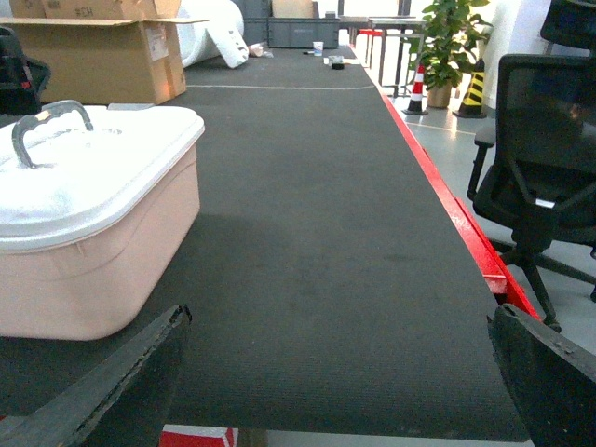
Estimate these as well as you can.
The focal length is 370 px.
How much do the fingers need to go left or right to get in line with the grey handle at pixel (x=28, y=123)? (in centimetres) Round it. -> Should be 27 cm to the left.
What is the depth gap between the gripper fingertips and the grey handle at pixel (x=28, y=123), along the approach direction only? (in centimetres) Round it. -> About 27 cm, forward only.
